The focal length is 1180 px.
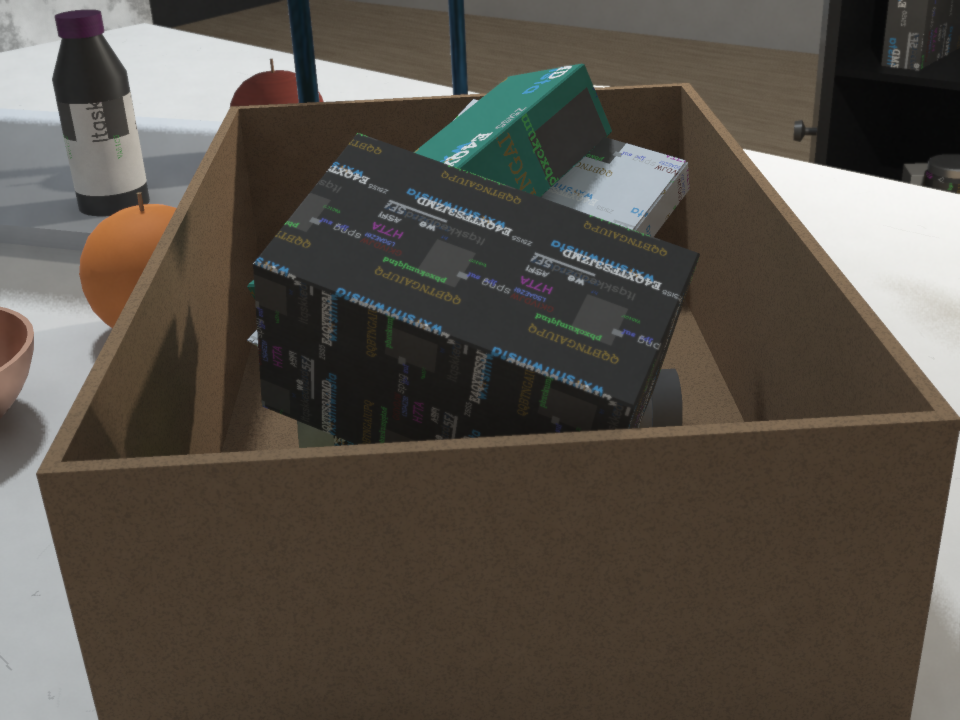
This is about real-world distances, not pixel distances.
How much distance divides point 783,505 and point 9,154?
809 millimetres

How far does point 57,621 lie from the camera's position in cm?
45.7

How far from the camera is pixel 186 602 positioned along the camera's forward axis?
0.350 metres

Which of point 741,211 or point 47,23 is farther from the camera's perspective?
point 47,23

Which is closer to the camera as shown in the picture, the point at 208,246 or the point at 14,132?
the point at 208,246

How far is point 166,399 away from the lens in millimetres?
458

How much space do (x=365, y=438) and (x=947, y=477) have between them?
184 millimetres

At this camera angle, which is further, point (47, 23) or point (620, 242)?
point (47, 23)

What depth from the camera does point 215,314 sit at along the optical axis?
0.563 m

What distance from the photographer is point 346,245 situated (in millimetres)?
366

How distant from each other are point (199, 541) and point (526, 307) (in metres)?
0.118

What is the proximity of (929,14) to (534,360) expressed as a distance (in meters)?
1.573

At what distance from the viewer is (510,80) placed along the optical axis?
22.23 inches

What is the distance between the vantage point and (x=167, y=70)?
1266 mm

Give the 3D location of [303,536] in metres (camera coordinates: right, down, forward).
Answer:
(-0.051, 0.051, 0.341)

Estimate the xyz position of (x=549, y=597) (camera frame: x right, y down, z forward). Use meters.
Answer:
(0.021, 0.072, 0.356)

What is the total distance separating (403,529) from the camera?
13.46 inches
